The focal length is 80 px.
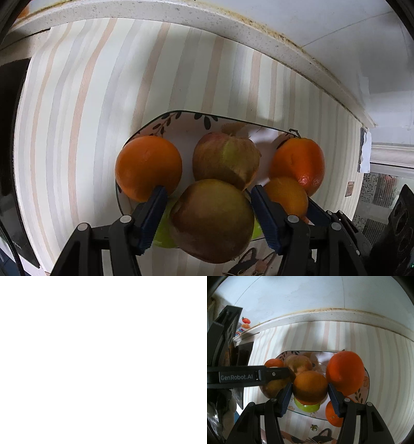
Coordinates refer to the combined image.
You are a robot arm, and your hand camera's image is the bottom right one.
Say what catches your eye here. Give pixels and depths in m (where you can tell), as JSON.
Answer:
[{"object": "green apple", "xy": [307, 406]}, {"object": "dull orange", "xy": [310, 387], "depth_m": 0.095}]

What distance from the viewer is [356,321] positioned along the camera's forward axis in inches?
7.79

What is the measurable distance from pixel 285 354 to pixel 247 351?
0.317 meters

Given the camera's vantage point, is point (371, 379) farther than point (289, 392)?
Yes

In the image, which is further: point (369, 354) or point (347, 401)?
point (369, 354)

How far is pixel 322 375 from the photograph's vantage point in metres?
0.109

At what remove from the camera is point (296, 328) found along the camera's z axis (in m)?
0.266

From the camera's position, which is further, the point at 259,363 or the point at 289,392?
the point at 259,363

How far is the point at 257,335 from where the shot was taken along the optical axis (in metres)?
0.355

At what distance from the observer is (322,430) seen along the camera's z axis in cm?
15.7

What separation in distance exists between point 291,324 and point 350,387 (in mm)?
291

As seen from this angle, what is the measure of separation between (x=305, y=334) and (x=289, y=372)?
15.7 centimetres

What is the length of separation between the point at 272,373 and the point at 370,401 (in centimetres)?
22.3

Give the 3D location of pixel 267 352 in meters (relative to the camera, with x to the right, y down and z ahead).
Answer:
(-0.170, -0.043, 0.285)

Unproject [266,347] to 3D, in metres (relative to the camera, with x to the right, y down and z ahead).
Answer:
(-0.181, -0.067, 0.294)

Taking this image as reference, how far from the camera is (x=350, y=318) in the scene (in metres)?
0.195

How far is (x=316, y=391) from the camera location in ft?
0.310

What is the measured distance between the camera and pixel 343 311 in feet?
0.596
